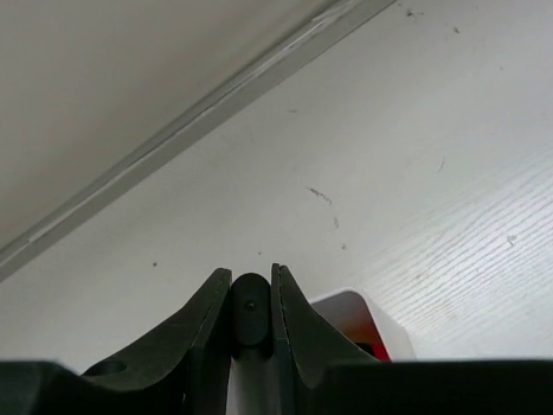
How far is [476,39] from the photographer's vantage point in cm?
37.9

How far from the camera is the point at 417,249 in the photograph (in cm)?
34.3

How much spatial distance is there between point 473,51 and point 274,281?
0.328 metres

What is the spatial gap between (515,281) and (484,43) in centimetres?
19.1

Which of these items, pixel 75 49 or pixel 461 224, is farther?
pixel 75 49

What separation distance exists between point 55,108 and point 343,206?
0.264 meters

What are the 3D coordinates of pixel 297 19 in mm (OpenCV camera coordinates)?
(20, -182, 455)

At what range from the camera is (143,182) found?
467mm

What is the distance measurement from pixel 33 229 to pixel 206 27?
300 mm

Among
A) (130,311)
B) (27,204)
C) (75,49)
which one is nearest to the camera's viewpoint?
(75,49)

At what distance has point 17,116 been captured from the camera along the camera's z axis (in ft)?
1.294

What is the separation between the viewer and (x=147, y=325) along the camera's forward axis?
1.346 feet

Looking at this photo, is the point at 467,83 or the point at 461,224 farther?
the point at 467,83

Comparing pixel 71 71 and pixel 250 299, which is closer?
pixel 250 299

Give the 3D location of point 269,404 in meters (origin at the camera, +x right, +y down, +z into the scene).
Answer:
(-0.002, 0.055, 0.130)

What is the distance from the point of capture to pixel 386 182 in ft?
1.211

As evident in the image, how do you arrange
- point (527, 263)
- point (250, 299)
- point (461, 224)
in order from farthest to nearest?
point (461, 224) → point (527, 263) → point (250, 299)

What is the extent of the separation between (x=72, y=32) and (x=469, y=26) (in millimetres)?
315

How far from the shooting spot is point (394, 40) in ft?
1.336

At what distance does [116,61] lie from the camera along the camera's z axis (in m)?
0.396

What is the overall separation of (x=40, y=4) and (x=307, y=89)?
22.1 cm

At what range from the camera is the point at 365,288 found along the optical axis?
34.8 cm

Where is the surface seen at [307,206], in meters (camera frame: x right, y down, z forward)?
(0.025, 0.000, 0.388)
